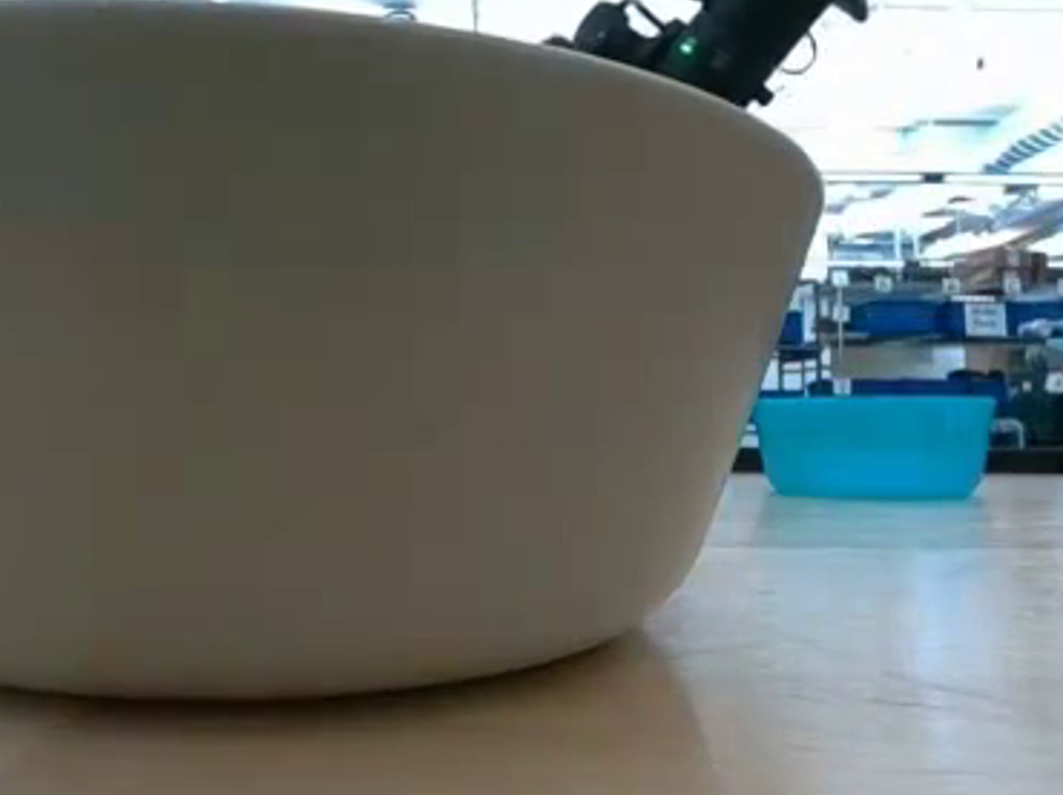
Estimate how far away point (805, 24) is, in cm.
51.3
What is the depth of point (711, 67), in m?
0.51
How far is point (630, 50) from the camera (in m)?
0.56
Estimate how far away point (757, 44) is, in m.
0.51
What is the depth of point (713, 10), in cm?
51.5
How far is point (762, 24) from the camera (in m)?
0.51
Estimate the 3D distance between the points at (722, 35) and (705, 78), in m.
0.02
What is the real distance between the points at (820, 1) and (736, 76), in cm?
5.8
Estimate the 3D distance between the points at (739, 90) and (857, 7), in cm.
7.2
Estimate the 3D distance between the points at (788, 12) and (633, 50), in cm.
9.2
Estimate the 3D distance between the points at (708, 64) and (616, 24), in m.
0.07
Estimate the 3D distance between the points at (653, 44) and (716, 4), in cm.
4.4
